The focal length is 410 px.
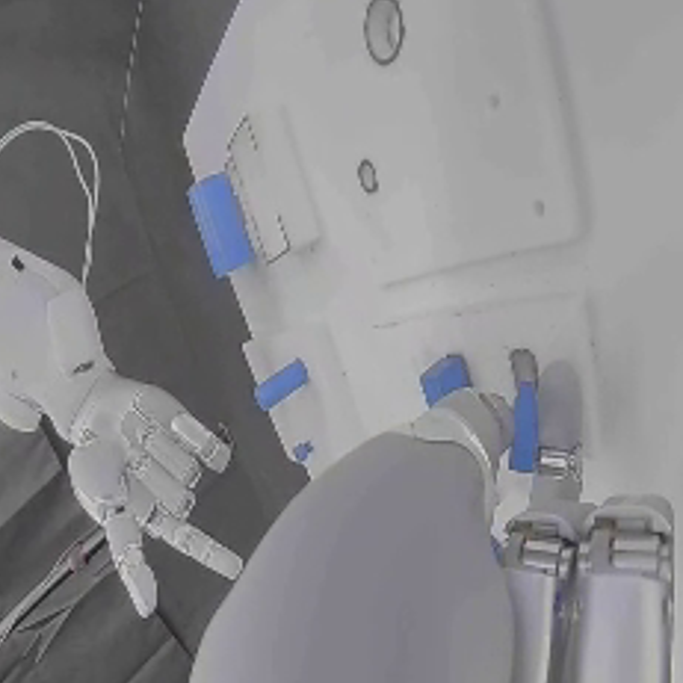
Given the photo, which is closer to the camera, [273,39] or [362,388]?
[273,39]

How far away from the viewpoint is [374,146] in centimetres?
16.9

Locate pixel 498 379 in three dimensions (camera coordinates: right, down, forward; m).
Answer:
(0.063, 0.011, 0.154)

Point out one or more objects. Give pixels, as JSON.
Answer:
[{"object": "small blue peg", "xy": [521, 453]}]

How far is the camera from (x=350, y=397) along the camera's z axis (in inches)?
10.87

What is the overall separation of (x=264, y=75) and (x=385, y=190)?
0.118m

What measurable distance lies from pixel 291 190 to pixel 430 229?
0.103 metres

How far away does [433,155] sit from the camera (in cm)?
14.5

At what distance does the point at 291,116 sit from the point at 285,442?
9.98 inches

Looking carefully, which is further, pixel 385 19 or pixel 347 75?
pixel 347 75

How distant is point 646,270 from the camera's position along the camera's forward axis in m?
0.098

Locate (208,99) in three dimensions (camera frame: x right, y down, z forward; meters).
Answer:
(-0.113, -0.158, 0.315)

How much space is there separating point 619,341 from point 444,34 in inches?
4.06

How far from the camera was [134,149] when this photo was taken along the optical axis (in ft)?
2.069

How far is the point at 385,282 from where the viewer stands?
0.193 metres

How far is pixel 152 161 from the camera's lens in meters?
0.545

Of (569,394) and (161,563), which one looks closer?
(569,394)

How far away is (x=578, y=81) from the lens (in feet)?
0.330
